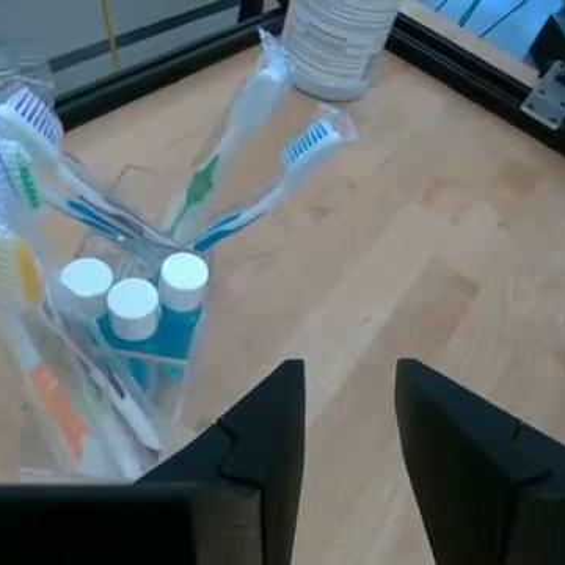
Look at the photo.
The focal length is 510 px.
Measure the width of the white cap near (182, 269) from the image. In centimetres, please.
Looks like 2.0 cm.
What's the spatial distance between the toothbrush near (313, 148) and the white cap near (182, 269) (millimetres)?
About 84 mm apart.
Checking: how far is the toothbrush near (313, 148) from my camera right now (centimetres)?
I'd say 21.5 cm.
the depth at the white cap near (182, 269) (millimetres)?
Roughly 242 mm.
